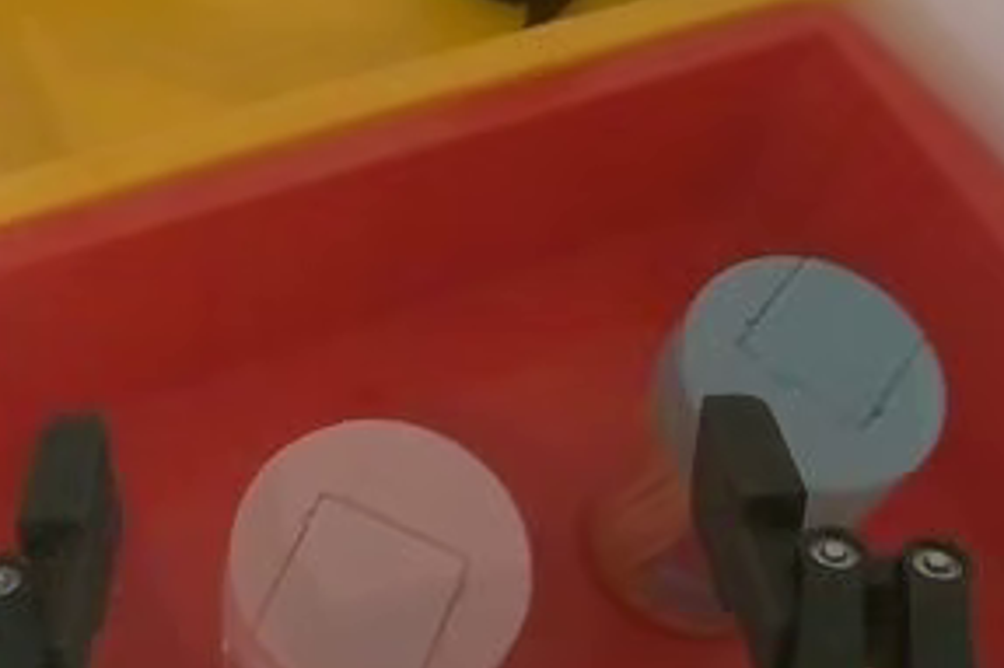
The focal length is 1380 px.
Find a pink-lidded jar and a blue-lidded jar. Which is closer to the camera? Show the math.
Pink-lidded jar: pixel (376, 578), depth ≈ 21.7 cm
Blue-lidded jar: pixel (795, 379), depth ≈ 24.6 cm
Compare the depths: 21.7 < 24.6
Closer to the camera: pink-lidded jar
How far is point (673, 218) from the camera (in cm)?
35.7
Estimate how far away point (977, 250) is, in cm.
29.6
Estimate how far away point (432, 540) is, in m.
0.222
